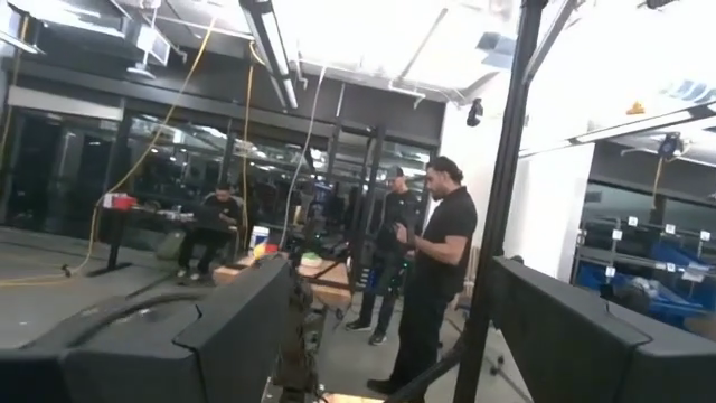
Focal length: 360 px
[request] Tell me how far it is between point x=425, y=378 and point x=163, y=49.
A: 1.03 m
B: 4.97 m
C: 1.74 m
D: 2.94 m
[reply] B
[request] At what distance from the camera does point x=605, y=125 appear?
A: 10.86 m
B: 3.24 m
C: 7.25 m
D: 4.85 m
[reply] B
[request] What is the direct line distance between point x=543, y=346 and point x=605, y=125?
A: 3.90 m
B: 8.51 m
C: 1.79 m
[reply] A
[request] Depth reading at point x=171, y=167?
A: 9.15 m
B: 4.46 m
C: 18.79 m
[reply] B
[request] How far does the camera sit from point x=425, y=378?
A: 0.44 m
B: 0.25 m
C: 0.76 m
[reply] C
